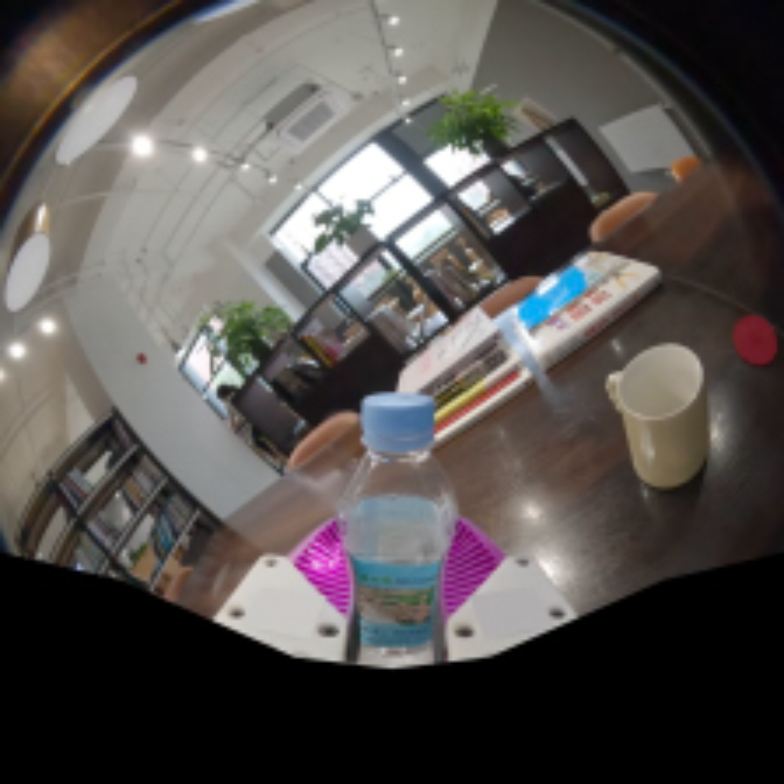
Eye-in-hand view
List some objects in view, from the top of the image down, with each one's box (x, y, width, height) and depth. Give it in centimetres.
1. green potted plant: [315, 200, 59, 52]; 164.8 cm
2. orange chair: [480, 276, 62, 42]; 76.0 cm
3. green potted plant: [200, 301, 90, 73]; 174.8 cm
4. orange chair: [287, 413, 73, 56]; 103.7 cm
5. orange chair: [164, 567, 28, 35]; 111.2 cm

